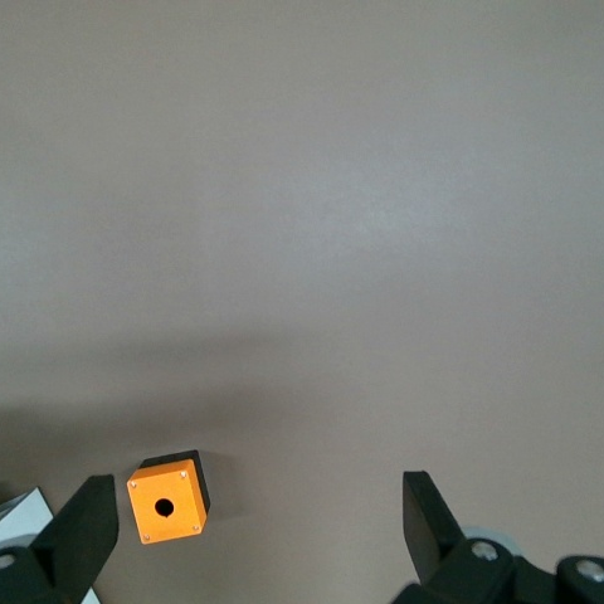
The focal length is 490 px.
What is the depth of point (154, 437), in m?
0.610
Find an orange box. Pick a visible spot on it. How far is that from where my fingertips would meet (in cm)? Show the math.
Where the fingertips would meet: pixel (260, 481), depth: about 16.4 cm
Orange box: pixel (167, 490), depth: about 55.0 cm
Forward = object depth - fingertip depth = 55.0 - 16.4 = 38.6 cm
Right of the fingertips: about -13.0 cm
Down from the fingertips: about 15.1 cm
Straight-line distance = sqrt(forward^2 + right^2 + down^2) = sqrt(38.6^2 + (-13.0)^2 + 15.1^2) = 43.4 cm
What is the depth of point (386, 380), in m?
0.600
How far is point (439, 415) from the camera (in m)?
0.604
